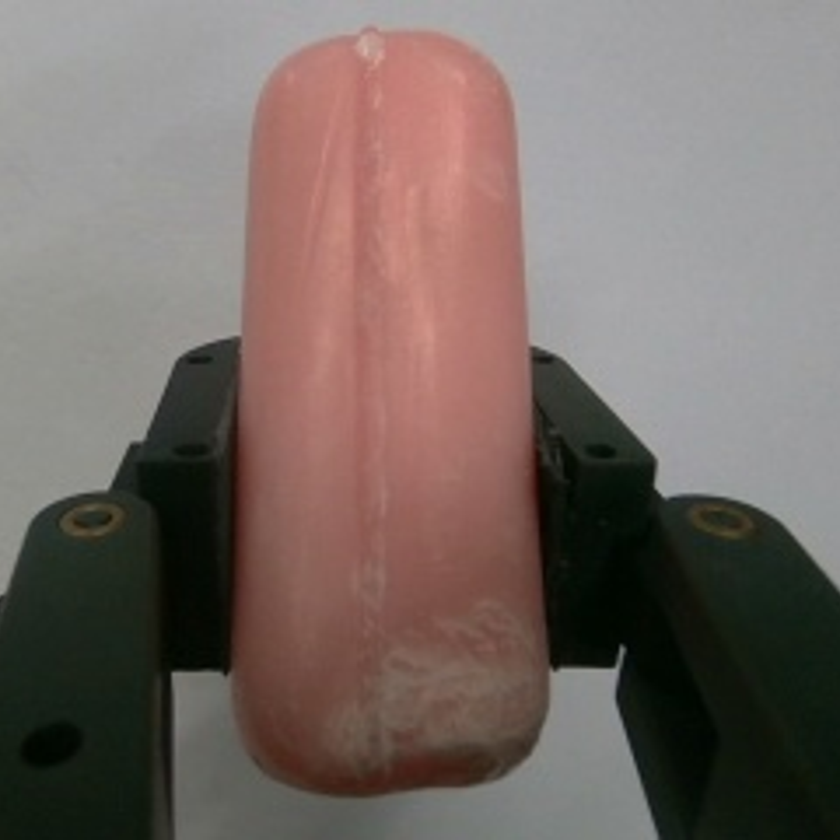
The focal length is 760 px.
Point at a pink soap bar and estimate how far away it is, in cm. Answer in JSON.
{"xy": [390, 624], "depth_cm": 7.4}
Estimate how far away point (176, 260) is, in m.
0.16
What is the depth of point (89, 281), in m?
0.16
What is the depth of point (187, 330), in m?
0.16
